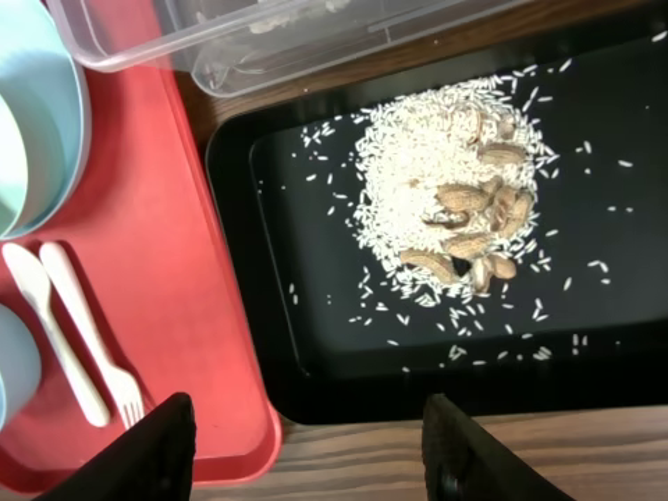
Measure how far the black tray near (x=653, y=99) sits above or below the gripper's centerline in the wrist view.
Moving 1.8 inches up aligns it.
sideways offset the black tray near (x=653, y=99) vs gripper
That's 6.8 inches right.
How far forward, along the gripper's axis, is the black tray near (x=653, y=99) from the tips of the jaws?
6.5 inches forward.
